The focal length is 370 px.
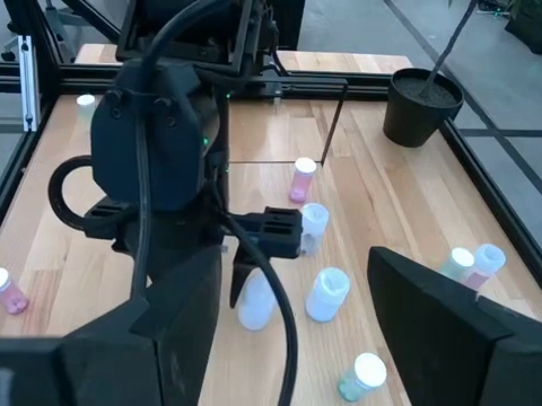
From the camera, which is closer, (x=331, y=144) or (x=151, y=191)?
(x=151, y=191)

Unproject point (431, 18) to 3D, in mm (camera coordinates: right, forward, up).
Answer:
(1378, 3183, 1585)

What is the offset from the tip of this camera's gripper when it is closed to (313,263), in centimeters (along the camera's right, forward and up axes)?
(4.3, 32.8, -5.3)

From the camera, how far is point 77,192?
518mm

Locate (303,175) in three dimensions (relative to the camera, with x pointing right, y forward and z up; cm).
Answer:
(3.9, 45.3, 3.4)

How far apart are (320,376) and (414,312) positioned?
30.6 cm

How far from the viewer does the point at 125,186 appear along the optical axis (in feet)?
0.647

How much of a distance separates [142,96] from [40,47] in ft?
1.858

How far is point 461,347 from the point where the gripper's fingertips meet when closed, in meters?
0.052

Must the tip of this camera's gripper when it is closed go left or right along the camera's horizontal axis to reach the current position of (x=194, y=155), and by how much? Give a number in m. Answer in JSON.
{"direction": "left", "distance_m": 0.046}

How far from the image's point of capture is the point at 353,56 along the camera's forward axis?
872mm

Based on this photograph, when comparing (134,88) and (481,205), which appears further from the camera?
(481,205)

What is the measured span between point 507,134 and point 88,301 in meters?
2.543

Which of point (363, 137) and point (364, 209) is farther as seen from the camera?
point (363, 137)

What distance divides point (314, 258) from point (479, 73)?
9.554 ft

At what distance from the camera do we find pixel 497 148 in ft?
7.094

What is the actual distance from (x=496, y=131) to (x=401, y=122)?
2025 mm

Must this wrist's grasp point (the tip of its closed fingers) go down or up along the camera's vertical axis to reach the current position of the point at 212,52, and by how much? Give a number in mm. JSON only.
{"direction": "up", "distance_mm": 111}

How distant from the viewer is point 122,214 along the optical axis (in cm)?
27.1

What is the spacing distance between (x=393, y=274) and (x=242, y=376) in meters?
0.297

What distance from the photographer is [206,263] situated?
3.64 inches

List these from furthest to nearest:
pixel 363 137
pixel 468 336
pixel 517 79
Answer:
pixel 517 79, pixel 363 137, pixel 468 336

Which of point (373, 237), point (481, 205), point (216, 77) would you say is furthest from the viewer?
point (481, 205)

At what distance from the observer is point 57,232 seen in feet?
1.546

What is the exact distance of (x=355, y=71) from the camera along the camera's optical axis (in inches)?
32.62

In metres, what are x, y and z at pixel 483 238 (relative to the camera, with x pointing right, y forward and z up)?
(0.312, 0.549, -0.052)

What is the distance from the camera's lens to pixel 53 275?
432 millimetres
